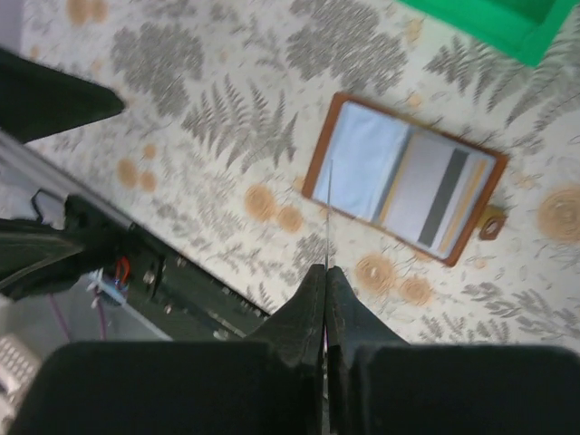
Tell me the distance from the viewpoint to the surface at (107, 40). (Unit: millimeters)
512 mm from the camera.
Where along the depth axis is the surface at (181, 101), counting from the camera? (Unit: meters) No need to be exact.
About 0.46 m.
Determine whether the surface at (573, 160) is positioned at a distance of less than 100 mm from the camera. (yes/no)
No.
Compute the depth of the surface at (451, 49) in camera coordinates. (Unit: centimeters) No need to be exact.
It's about 30 cm away.
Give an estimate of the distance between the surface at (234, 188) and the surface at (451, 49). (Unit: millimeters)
260 mm
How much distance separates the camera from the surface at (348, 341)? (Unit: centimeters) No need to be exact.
That's 7 cm.
